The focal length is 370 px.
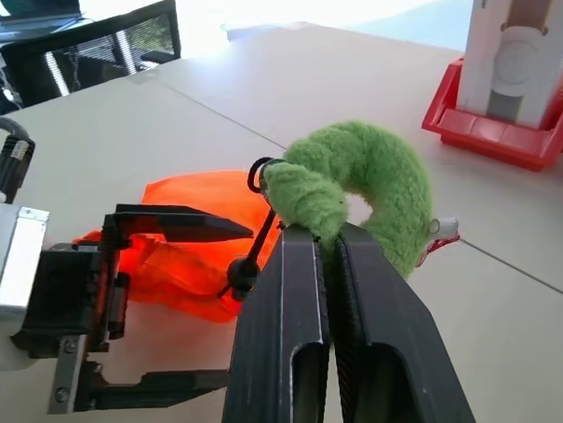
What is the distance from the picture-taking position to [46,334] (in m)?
0.15

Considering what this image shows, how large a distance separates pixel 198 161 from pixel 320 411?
38.4 centimetres

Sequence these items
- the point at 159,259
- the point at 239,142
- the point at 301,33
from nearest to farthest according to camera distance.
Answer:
the point at 159,259
the point at 239,142
the point at 301,33

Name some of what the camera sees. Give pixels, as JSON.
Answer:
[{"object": "pouch", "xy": [184, 248]}, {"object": "fuzzy green ring", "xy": [362, 187]}]

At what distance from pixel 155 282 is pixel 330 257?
0.650ft

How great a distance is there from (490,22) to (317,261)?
34.9 centimetres

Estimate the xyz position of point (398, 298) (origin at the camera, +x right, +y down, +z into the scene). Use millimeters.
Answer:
(21, 16, 65)

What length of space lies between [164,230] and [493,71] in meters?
0.33

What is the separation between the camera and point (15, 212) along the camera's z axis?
131mm

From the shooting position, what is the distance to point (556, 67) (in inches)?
12.36

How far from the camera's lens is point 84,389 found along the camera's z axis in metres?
0.16

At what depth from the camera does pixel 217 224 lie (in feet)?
0.67

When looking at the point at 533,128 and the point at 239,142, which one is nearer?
the point at 533,128

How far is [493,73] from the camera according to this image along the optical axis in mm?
337

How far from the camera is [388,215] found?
10.5cm

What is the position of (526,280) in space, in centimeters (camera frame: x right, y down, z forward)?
(16.9, 4.8, 25.1)

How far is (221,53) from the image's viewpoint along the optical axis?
738mm

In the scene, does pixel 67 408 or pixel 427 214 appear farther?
pixel 67 408
